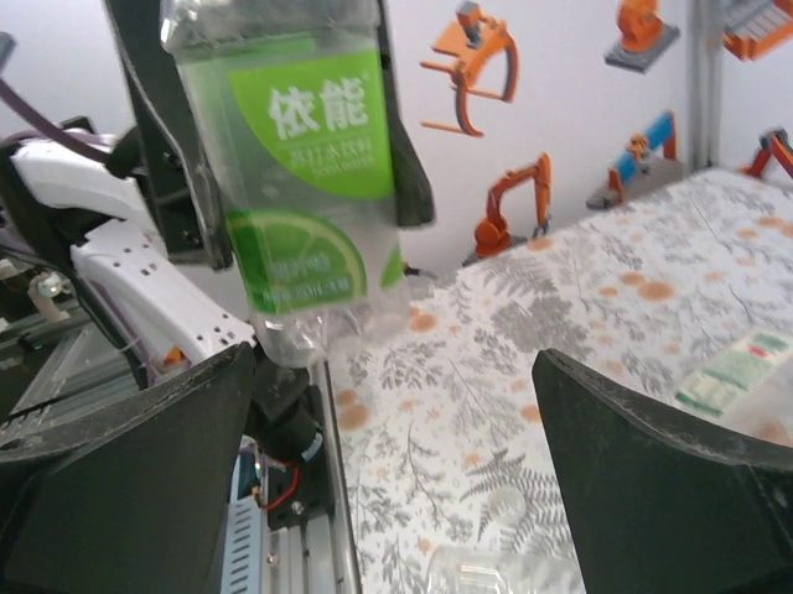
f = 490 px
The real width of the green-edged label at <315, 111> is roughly 3.4 cm.
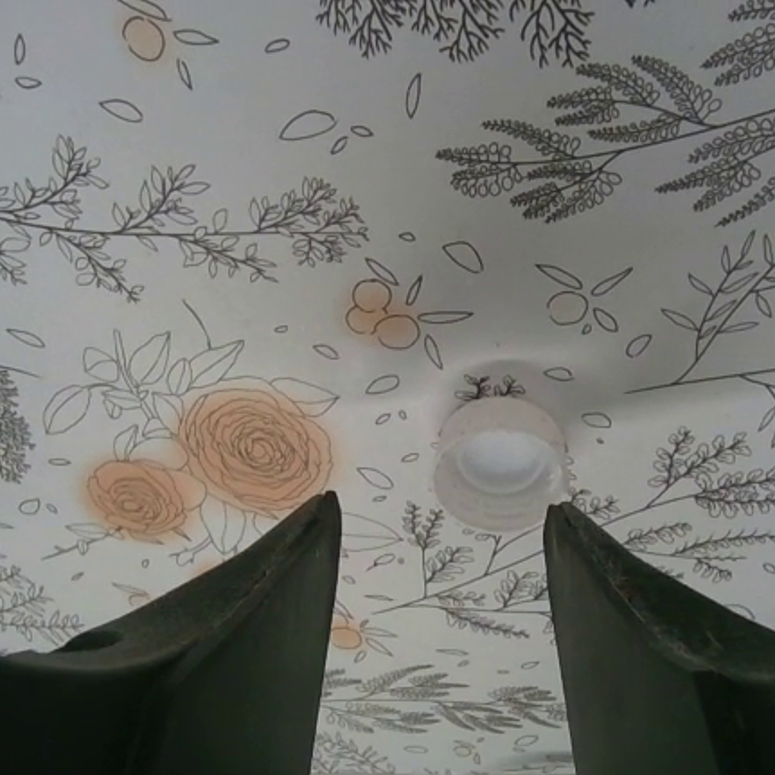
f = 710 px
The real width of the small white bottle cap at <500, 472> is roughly 2.9 cm.
